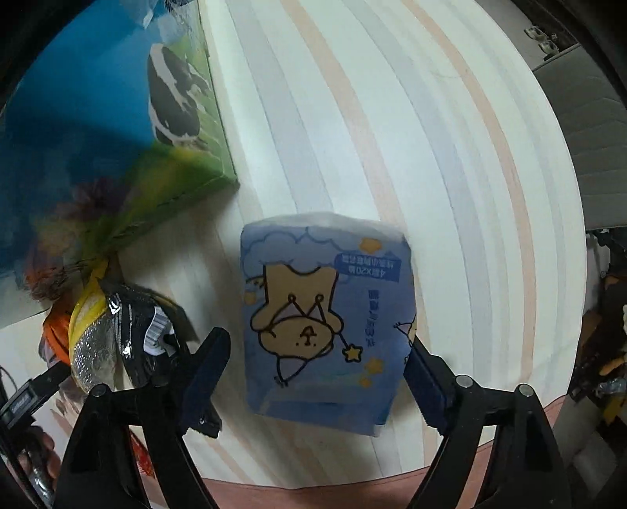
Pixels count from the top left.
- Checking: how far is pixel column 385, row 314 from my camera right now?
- 8.1 centimeters
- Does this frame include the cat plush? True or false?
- false
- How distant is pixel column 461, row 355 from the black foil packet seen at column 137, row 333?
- 18.5 centimeters
